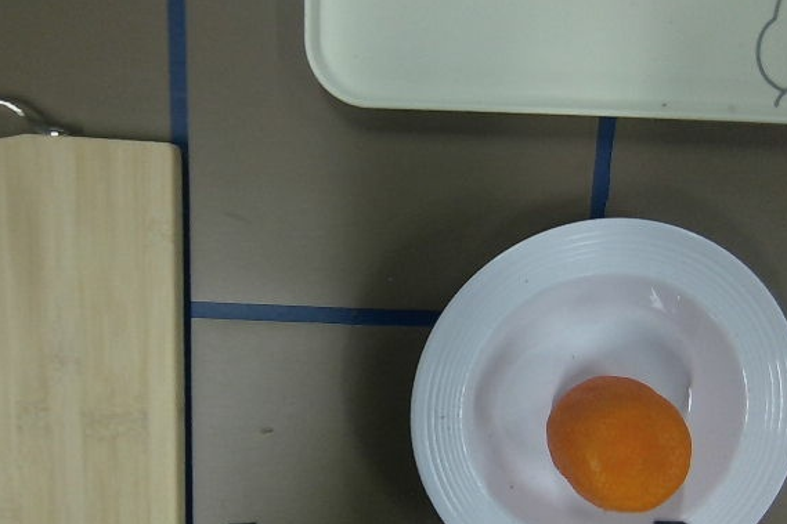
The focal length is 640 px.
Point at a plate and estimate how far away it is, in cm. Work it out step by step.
Location: (636, 299)
Edge pixels: (428, 492), (784, 320)
Size in pixels = sqrt((784 - 428)**2 + (492 - 320)**2) = 395 px
True size ~ 22.0 cm
Distance from the camera = focal length * true size / size in pixels = 640 * 22.0 / 395 = 35.6 cm
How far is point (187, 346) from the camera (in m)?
0.382
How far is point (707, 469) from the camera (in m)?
0.382
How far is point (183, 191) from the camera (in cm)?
36.8
